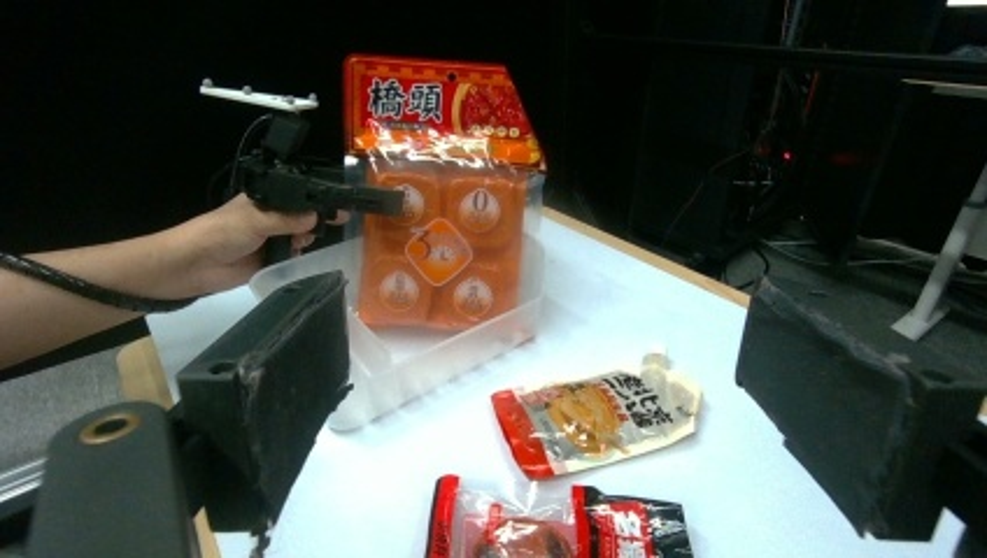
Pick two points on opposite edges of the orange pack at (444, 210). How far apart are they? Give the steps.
True size ≈ 24.8 cm
Edge pixels: (444, 61), (444, 328)
Size in the image = 328 - 61 = 267 px
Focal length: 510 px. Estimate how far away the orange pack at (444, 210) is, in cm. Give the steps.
Depth = focal length · true size / size in the image = 510 · 24.8 / 267 = 47.4 cm
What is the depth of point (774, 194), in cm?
187.9
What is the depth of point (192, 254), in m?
0.413
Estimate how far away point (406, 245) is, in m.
0.469
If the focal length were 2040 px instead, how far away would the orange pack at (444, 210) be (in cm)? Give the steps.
Depth = focal length · true size / size in the image = 2040 · 24.8 / 267 = 189.5 cm
